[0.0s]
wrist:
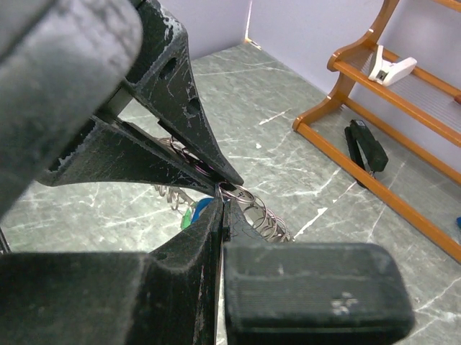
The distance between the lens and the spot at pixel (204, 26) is 74 cm.
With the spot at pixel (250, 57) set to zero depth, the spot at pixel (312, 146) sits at -19 cm.
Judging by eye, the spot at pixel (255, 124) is 62 cm from the camera.
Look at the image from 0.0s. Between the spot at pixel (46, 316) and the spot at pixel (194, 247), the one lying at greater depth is the spot at pixel (194, 247).
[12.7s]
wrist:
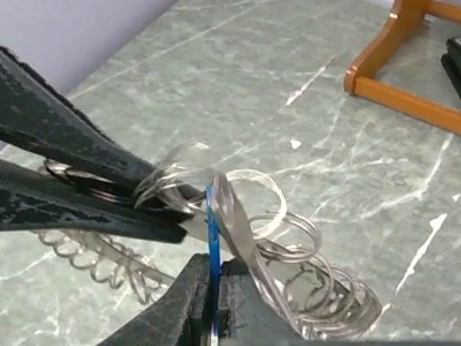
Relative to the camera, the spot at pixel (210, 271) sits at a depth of 13 cm.
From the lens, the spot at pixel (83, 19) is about 75 cm away.
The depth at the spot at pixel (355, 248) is 51 cm.
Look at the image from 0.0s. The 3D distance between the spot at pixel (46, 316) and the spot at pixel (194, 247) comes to 6 cm.
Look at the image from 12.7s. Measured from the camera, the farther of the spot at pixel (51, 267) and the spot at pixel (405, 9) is the spot at pixel (405, 9).
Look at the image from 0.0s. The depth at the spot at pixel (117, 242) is 42 cm.
